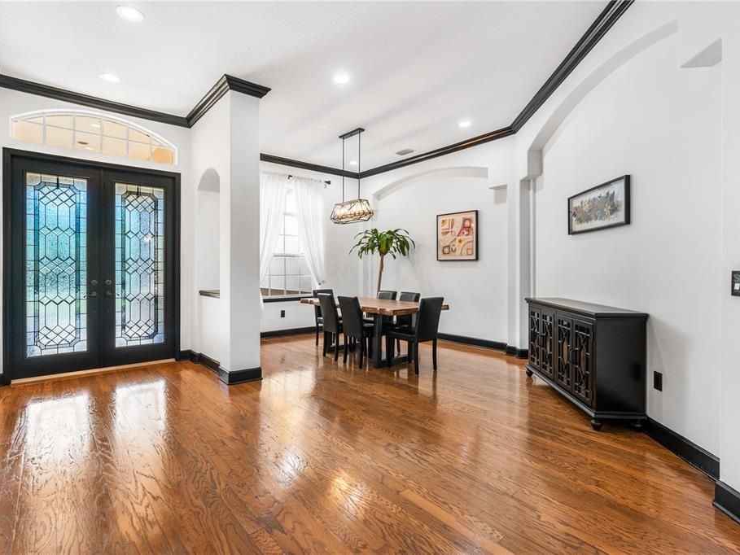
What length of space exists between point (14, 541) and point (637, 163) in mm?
4246

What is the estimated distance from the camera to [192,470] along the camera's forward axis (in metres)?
2.33

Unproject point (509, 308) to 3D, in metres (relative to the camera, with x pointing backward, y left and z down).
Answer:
(-5.57, -1.92, 0.42)

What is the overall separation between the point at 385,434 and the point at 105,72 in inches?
161

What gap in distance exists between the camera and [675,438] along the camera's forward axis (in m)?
2.60

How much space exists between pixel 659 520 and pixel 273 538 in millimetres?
1786

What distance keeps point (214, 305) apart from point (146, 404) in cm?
136

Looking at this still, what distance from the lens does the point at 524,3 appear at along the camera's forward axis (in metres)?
2.85

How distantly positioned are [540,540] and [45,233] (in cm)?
504

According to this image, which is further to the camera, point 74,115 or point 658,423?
point 74,115

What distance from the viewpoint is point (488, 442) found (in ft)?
9.00

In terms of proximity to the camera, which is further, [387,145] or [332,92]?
[387,145]

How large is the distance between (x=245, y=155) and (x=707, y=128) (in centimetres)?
366

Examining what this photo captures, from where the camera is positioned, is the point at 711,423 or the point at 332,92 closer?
the point at 711,423

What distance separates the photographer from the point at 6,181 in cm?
387

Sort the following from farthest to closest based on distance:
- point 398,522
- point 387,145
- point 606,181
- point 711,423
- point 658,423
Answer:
1. point 387,145
2. point 606,181
3. point 658,423
4. point 711,423
5. point 398,522

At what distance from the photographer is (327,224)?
24.3 ft

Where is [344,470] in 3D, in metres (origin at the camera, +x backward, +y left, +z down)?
(-2.34, 0.15, 1.13)

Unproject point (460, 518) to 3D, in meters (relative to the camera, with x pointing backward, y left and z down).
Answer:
(-1.90, -0.43, 1.14)

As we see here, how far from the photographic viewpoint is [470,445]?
2688 mm

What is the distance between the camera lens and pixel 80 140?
14.2 feet

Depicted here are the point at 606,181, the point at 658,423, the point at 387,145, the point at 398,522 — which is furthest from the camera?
the point at 387,145

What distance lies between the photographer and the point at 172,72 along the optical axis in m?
3.73
